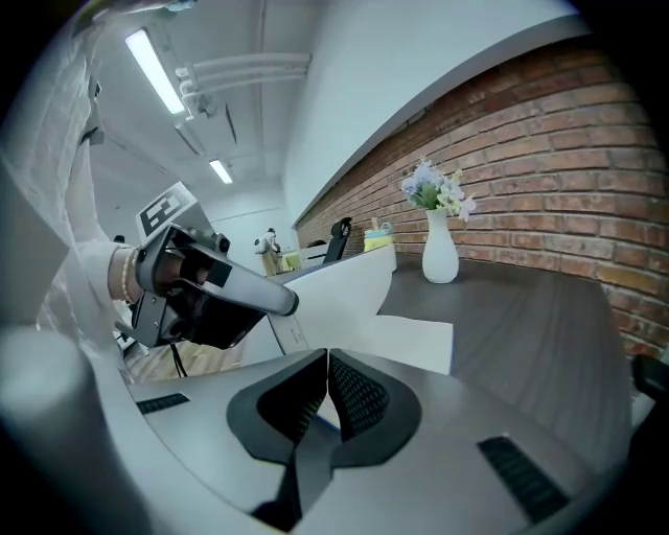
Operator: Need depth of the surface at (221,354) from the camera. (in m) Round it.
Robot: The depth of the surface at (221,354) is 1.3 meters.
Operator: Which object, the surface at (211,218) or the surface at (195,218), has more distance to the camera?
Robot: Between the surface at (211,218) and the surface at (195,218), the one lying at greater depth is the surface at (211,218).
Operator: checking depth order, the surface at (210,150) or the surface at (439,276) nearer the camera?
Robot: Of the surface at (210,150) and the surface at (439,276), the camera is closer to the surface at (439,276).
